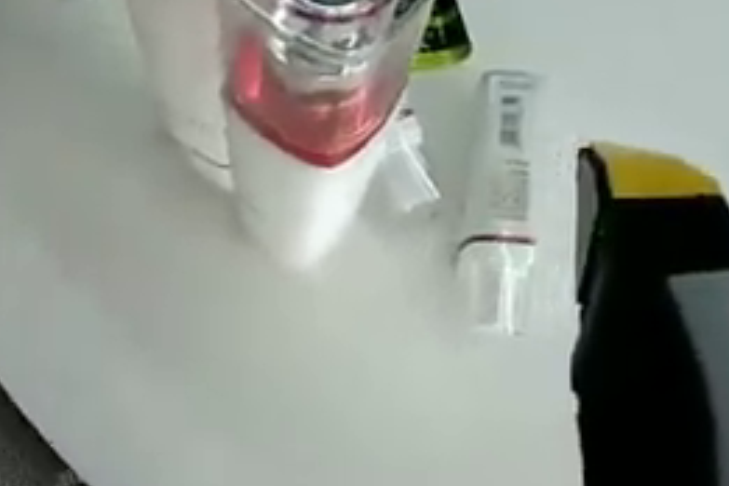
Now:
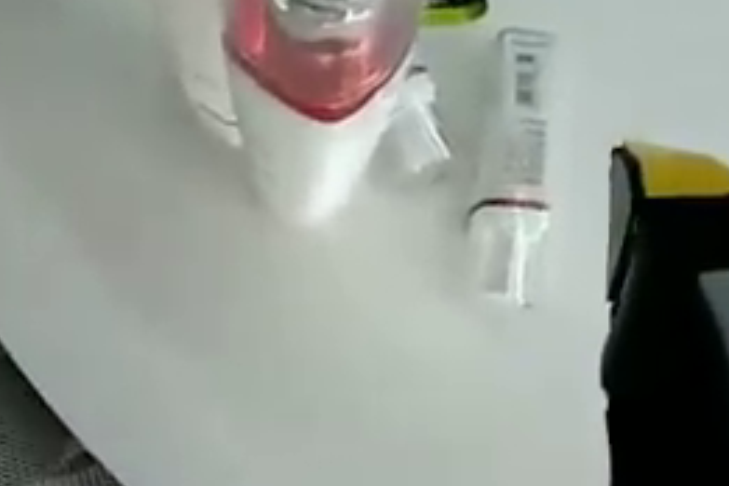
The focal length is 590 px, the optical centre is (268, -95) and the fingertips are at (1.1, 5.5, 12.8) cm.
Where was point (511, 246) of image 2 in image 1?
[499, 280]
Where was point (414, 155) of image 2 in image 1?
[405, 195]
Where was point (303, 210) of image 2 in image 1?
[295, 250]
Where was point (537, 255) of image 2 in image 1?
[525, 288]
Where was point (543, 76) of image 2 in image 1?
[527, 117]
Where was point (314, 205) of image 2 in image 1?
[307, 245]
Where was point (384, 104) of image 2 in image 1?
[375, 149]
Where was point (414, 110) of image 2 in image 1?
[403, 152]
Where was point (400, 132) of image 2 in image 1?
[390, 174]
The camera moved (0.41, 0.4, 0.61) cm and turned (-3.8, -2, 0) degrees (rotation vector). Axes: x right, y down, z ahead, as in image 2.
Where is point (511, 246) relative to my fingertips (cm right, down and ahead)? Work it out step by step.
In image 1: (499, 280)
Lens distortion: too large to triangulate
Depth by eye ≈ 17.3 cm
Right of the camera ≈ 8.7 cm
Down from the camera ≈ 12.3 cm
From the fingertips = (right, down, depth) - fingertips = (8.7, 12.3, 17.3) - (1.1, 5.5, 12.8) = (7.6, 6.8, 4.5) cm
Is that point where the fingertips would close? no
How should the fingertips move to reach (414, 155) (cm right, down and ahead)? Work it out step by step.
In image 1: (405, 195)
Lens distortion: too large to triangulate
Depth by eye ≈ 21.1 cm
Right of the camera ≈ 5.7 cm
Down from the camera ≈ 9.8 cm
From the fingertips = (right, down, depth) - fingertips = (5.7, 9.8, 21.1) - (1.1, 5.5, 12.8) = (4.6, 4.3, 8.3) cm
Is that point where the fingertips would close? no
